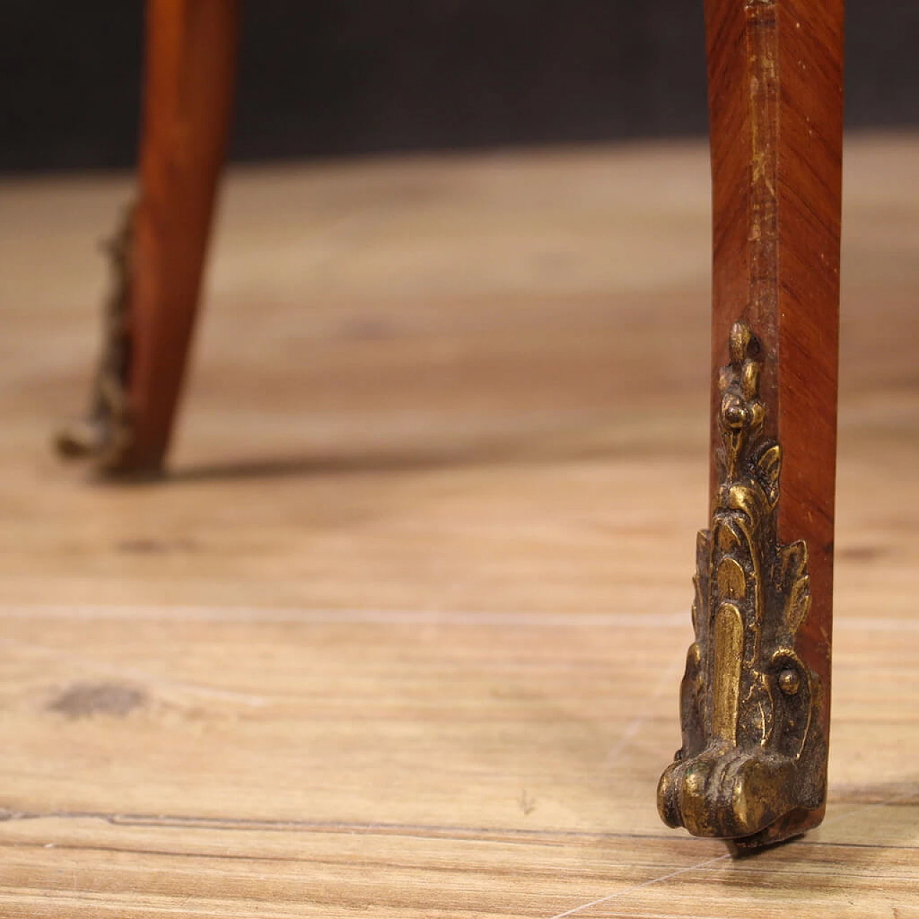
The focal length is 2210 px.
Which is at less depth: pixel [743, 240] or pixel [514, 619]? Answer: pixel [743, 240]
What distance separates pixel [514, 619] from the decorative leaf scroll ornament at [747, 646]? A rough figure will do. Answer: They're about 18 centimeters apart.
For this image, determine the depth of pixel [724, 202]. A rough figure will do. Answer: Approximately 49 centimeters.
